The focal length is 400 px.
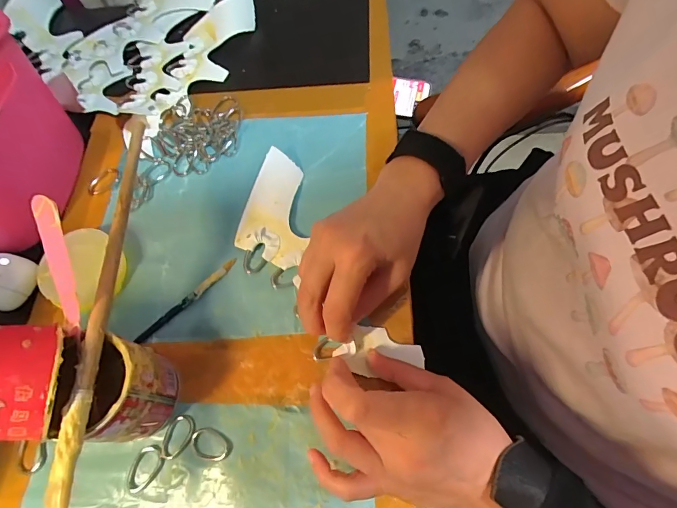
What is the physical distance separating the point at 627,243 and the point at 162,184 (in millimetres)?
374

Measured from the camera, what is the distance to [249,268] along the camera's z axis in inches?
13.50

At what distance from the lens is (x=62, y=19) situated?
51.6 cm

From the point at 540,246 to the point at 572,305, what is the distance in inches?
2.46

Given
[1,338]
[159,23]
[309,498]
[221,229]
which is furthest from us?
[159,23]

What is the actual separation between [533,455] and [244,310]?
0.228 m

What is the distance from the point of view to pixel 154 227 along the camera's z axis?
37.0 cm

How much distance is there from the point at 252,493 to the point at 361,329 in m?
0.133

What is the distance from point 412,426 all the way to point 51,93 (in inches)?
16.45

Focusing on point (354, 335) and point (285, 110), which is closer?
point (354, 335)

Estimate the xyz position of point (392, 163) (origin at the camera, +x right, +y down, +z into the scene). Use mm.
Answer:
(43, -73, 328)

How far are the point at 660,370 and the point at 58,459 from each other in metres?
0.302

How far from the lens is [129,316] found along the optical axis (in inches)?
13.15

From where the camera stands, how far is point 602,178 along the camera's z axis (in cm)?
21.5

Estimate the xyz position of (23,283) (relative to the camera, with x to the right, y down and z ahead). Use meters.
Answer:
(-0.261, 0.024, 0.335)

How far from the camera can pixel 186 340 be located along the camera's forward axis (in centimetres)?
32.1

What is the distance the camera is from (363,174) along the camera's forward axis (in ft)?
1.252

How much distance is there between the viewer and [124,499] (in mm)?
274

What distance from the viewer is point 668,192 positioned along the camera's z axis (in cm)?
19.2

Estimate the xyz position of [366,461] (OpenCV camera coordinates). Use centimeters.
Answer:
(1.6, 12.1, 23.5)

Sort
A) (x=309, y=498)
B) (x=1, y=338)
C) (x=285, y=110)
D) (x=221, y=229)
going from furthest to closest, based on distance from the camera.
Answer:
(x=285, y=110)
(x=221, y=229)
(x=309, y=498)
(x=1, y=338)

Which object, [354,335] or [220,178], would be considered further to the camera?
[220,178]

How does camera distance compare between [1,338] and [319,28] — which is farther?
[319,28]
